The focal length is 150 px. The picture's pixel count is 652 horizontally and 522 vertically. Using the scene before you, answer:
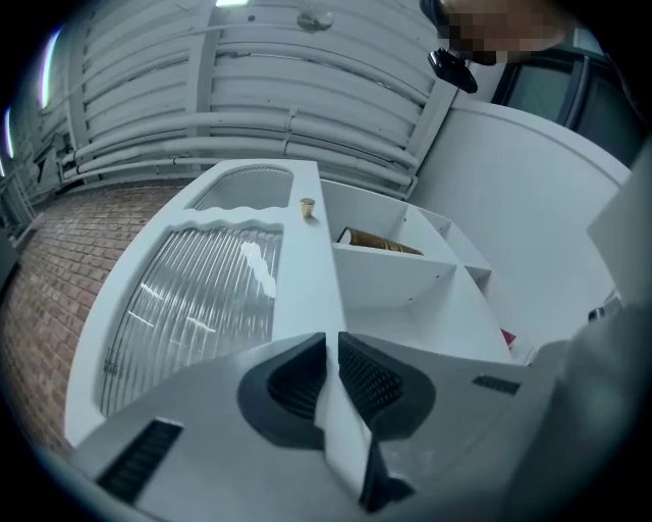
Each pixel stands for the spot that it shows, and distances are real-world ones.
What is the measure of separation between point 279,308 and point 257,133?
1.42 m

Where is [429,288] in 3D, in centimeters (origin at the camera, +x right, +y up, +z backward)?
(31.1, -9.0, -43.0)

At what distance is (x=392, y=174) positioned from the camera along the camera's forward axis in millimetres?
1044

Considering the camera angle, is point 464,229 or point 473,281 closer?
point 473,281

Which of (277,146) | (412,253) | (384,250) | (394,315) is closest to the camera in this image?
(384,250)

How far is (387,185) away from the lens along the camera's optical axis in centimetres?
116.6

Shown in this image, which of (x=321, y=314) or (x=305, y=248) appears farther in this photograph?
(x=305, y=248)

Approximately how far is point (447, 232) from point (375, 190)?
28.20 inches

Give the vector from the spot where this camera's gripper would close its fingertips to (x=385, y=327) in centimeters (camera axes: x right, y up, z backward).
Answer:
(16.7, -16.2, -33.5)

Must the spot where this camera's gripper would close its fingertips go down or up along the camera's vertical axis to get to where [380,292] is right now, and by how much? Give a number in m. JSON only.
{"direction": "down", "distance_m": 0.036}

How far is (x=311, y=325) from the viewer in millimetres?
120

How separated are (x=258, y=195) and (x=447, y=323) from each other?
61.3cm

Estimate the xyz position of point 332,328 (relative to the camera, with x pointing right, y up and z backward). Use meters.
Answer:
(0.002, -0.057, -0.120)

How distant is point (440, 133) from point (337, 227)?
1.38m

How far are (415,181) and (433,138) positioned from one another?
0.47 meters

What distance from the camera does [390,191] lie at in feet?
3.86

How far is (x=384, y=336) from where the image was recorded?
1.390 ft

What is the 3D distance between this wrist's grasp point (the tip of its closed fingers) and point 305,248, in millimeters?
87

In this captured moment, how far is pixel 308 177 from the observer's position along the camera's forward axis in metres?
0.29

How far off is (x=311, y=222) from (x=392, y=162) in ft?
5.19

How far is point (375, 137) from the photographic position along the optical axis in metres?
1.17

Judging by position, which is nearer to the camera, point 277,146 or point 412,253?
point 412,253

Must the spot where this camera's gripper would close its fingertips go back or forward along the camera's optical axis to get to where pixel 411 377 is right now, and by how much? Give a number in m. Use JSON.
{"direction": "back", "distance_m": 0.062}

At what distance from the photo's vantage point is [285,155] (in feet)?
2.90

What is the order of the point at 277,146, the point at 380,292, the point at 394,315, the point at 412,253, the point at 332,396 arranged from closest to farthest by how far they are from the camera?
the point at 332,396 < the point at 412,253 < the point at 380,292 < the point at 394,315 < the point at 277,146

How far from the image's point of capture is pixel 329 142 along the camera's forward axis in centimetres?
109.3

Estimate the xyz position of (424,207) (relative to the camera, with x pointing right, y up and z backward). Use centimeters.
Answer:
(81.2, 44.8, -116.9)
